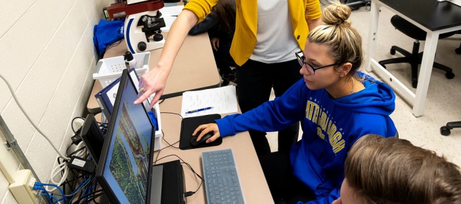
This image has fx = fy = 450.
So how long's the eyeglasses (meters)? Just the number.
0.15
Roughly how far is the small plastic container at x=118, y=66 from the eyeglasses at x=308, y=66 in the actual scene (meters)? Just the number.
0.91
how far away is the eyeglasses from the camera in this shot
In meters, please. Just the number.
1.52
